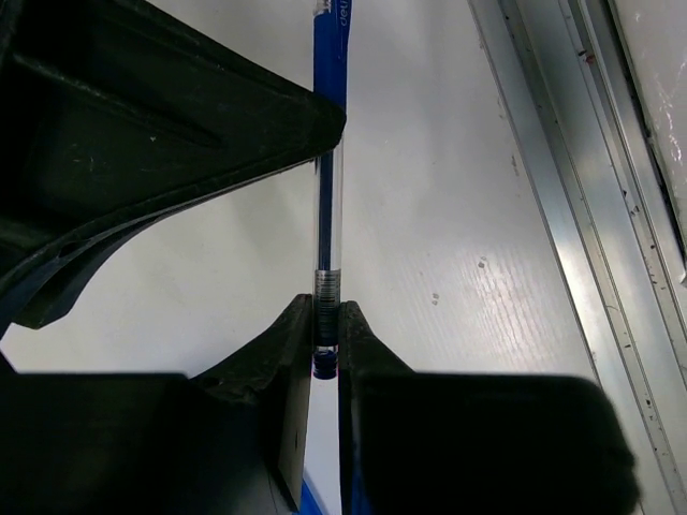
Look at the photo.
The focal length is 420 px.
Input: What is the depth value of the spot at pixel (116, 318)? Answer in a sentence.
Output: From the lens, the spot at pixel (116, 318) is about 16.5 in away.
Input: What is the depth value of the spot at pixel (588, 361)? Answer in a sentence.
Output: From the lens, the spot at pixel (588, 361) is about 10.9 in away.
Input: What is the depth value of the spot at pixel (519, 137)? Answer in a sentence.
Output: From the lens, the spot at pixel (519, 137) is about 10.2 in away.
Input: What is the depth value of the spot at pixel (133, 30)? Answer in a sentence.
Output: From the lens, the spot at pixel (133, 30) is about 4.1 in away.
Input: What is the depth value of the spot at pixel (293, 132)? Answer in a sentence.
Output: From the lens, the spot at pixel (293, 132) is about 4.6 in away.
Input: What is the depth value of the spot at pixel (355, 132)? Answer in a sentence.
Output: From the lens, the spot at pixel (355, 132) is about 11.5 in away.
